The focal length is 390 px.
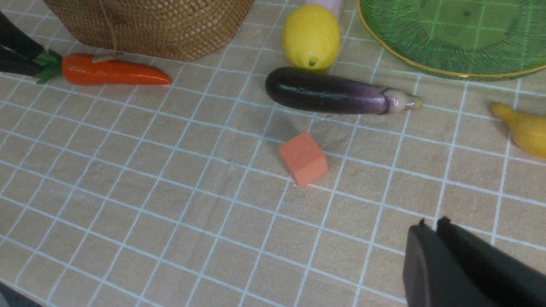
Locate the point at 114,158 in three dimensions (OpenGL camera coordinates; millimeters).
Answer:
(-196, 2, -456)

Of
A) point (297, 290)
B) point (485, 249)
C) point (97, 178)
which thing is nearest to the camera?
point (485, 249)

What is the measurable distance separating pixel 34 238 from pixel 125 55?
26.0cm

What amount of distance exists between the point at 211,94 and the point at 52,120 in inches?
8.57

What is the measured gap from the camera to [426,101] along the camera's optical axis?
1.342 feet

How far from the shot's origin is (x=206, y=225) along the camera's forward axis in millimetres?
393

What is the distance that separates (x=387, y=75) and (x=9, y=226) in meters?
0.463

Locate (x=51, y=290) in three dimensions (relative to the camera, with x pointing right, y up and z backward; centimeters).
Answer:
(-23.4, -13.2, -39.6)

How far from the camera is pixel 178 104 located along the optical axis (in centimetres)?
47.6

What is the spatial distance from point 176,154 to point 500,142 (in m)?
0.337

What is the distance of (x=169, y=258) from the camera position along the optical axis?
15.17 inches

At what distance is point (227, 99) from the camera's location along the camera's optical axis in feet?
1.522

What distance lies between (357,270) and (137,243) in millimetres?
222

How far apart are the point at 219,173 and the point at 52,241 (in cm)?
19.6

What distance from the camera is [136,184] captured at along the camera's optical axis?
17.09 inches

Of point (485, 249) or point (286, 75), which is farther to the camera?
point (286, 75)

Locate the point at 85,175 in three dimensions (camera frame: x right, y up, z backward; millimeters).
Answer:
(-229, -17, -454)

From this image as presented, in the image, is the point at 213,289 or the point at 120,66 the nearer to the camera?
the point at 213,289

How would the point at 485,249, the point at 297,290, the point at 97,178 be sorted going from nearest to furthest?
the point at 485,249 → the point at 297,290 → the point at 97,178

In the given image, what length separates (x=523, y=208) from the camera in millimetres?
342

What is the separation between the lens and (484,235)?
1.107ft

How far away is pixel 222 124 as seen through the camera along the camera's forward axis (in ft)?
1.471

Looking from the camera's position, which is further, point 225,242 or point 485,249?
point 225,242
